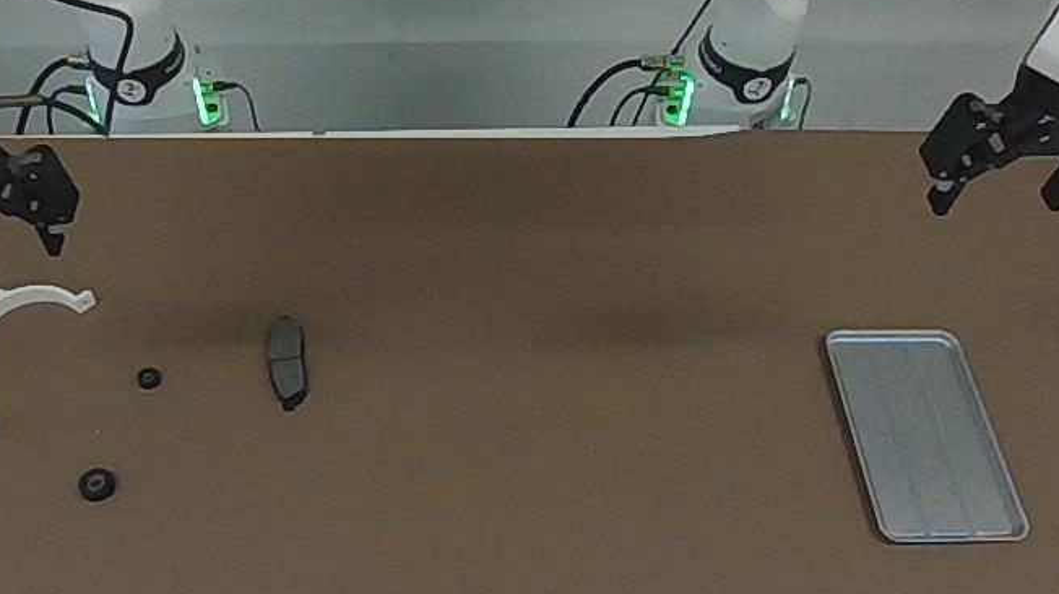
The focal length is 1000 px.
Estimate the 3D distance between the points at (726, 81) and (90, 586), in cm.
98.2
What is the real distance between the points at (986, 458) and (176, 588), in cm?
79.0
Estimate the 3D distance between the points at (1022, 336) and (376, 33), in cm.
125.5
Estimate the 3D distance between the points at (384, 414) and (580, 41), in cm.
117.2
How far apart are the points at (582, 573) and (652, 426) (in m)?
0.18
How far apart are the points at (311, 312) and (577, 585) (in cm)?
40.7
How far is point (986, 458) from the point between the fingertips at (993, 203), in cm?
34.1
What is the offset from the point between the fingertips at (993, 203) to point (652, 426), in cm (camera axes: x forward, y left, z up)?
25.1, 21.0, -19.4
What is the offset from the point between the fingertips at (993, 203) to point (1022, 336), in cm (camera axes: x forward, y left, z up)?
31.8, -20.4, -10.5
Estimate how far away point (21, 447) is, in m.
0.98
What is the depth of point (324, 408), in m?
1.01
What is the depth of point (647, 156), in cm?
123.9
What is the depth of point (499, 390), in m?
1.03
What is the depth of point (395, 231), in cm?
115.7
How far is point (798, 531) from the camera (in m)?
0.94
